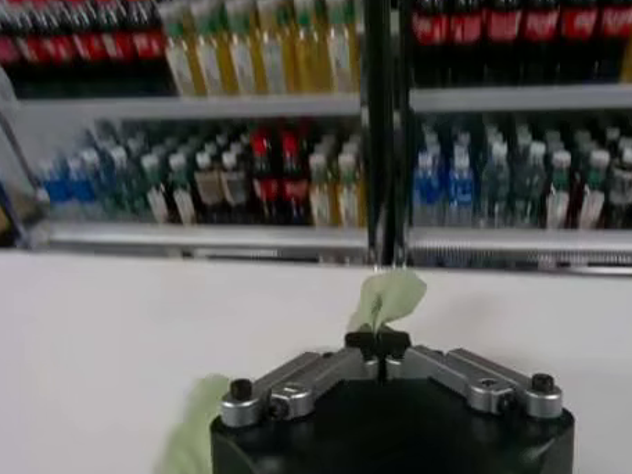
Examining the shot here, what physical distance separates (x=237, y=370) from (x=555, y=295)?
0.21 meters

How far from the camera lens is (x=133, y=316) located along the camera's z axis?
325mm

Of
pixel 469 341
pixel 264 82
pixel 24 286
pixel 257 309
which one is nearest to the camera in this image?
pixel 469 341

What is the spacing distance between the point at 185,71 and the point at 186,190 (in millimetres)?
298

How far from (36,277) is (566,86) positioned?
0.94 metres

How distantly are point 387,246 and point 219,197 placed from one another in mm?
444

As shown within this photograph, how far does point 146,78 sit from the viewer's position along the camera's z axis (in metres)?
1.12

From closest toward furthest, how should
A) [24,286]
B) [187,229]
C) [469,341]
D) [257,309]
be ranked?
[469,341] < [257,309] < [24,286] < [187,229]

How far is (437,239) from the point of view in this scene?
1060 millimetres

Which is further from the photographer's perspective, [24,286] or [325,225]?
[325,225]

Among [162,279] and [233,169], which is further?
[233,169]

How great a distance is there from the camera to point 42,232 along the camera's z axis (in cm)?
134.4

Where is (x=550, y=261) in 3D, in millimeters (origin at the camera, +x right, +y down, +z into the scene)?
(537, 55, 997)

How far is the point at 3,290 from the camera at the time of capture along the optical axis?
37.0cm

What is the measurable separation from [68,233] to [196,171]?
15.76 inches

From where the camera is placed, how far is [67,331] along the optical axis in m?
0.32

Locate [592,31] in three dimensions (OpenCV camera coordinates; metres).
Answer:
(0.540, -0.403, 0.841)

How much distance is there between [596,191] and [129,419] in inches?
40.50

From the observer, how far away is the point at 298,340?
288 mm

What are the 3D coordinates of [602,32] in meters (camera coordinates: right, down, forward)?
(0.559, -0.400, 0.839)

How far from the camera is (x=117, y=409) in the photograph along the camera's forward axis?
26.3 centimetres

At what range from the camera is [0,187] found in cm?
124.6

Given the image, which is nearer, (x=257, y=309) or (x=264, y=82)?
(x=257, y=309)
